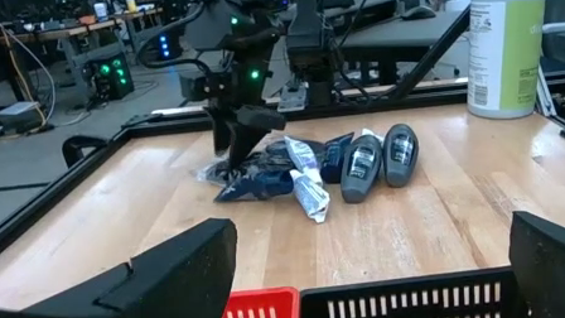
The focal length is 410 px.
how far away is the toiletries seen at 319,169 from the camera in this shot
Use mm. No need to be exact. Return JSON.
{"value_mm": 499}
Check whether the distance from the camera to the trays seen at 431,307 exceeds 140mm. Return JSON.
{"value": true}
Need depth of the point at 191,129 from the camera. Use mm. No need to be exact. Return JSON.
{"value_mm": 788}
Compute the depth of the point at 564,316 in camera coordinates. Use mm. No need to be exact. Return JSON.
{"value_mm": 77}
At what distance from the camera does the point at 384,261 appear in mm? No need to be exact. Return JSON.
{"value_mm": 360}
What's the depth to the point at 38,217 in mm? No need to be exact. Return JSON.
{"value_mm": 553}
